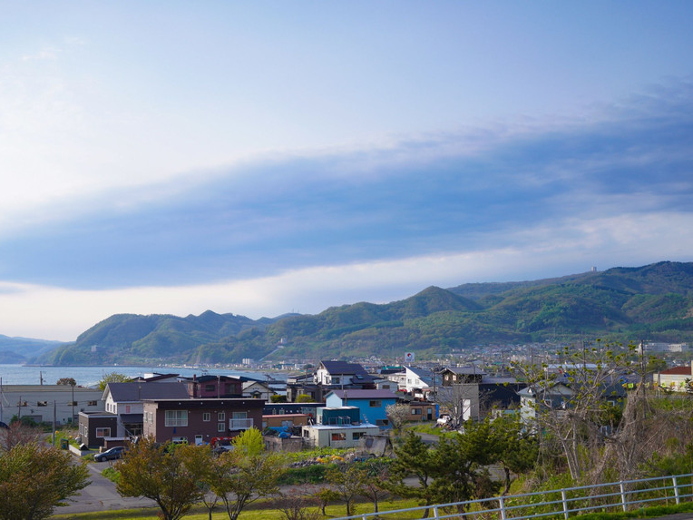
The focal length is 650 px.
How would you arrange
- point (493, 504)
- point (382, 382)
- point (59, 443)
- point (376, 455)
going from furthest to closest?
point (382, 382) → point (59, 443) → point (376, 455) → point (493, 504)

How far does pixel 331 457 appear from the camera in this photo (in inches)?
1446

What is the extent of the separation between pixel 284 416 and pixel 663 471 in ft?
119

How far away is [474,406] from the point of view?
51.7 metres

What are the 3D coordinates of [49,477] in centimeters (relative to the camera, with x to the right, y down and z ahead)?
(-958, 704, 2156)

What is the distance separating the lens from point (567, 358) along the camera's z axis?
62.3 feet

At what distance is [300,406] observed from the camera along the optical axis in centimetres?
5259

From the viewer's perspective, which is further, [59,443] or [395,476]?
[59,443]

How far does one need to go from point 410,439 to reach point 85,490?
18642 mm

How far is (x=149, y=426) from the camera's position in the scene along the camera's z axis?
42153mm

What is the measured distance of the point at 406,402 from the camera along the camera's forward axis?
59166 millimetres

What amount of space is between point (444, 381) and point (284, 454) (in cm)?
2862

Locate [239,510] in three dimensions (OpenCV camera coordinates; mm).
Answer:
(-3970, 9302, 24401)

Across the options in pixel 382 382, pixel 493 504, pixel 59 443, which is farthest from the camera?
pixel 382 382

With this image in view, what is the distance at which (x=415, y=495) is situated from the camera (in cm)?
2010

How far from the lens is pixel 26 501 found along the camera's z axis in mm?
20648

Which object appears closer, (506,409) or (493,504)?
(493,504)

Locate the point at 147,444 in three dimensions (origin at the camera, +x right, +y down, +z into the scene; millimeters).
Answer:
(-7557, 7022, 25209)

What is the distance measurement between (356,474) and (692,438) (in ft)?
43.5

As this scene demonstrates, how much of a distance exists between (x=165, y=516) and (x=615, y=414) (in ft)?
53.8

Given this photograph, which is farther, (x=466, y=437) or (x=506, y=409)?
(x=506, y=409)

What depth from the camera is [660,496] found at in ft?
46.5

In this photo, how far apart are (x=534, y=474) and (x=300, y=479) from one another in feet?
59.1
